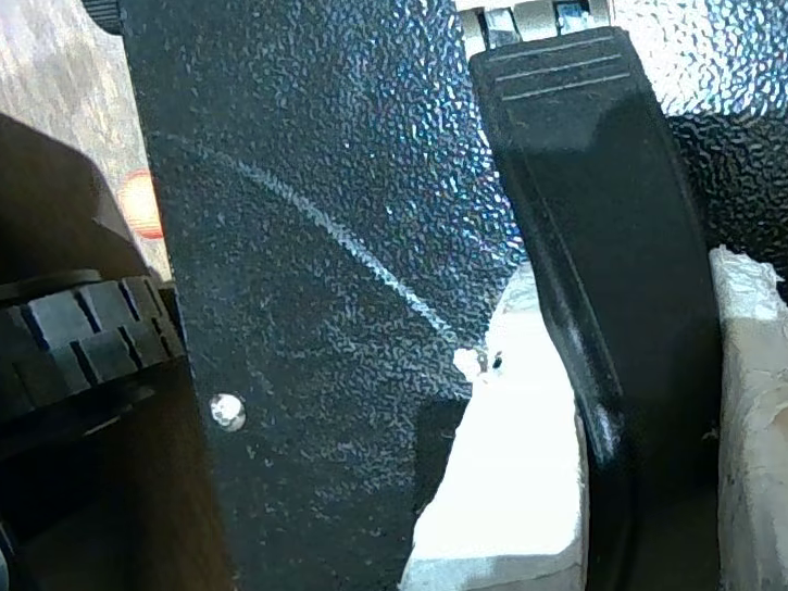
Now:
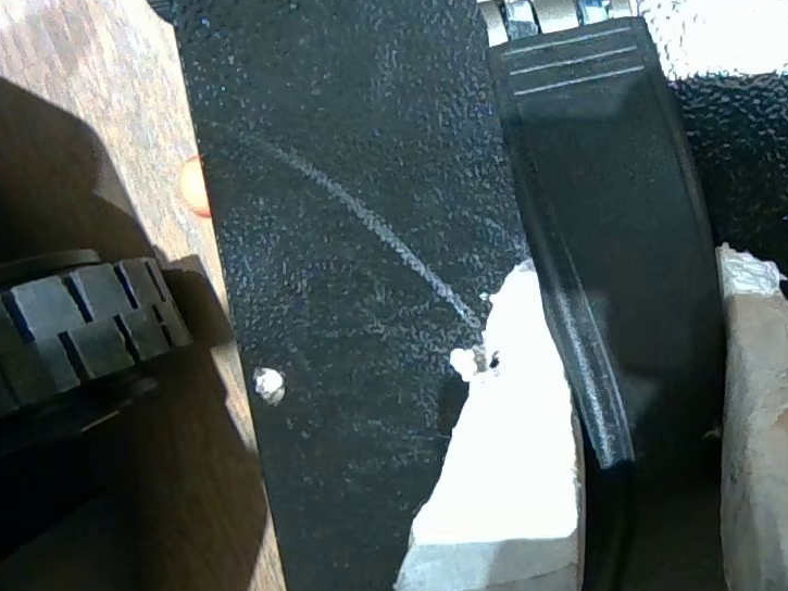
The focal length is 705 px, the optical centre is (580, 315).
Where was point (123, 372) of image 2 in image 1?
[127, 378]
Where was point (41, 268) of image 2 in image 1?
[53, 285]
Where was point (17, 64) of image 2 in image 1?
[23, 104]
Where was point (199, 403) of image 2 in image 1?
[191, 413]
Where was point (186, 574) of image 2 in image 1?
[178, 572]
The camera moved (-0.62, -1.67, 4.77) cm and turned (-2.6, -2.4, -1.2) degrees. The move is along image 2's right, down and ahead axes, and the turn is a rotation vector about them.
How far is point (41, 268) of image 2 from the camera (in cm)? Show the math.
Same point in image 1: (53, 285)
Lens distortion: small
Without the rotation = (53, 285) rotated by (2.6, 2.4, 1.2) degrees = (97, 244)
Disparity in x = 97 - 41 = 56 px
Pixels from centre = 97 - 580 = -483 px
Depth = (focal length × move right - pixels from centre × move ahead) / disparity = (705 × (-0.62) - (-483) × 4.77) / 56 = (-437.1 - (-2303.91)) / 56 = 1866.81 / 56 = 33.3 cm
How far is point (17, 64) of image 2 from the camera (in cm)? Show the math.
Same point in image 1: (23, 104)
Lens distortion: too large to triangulate
Depth ≈ 42.4 cm
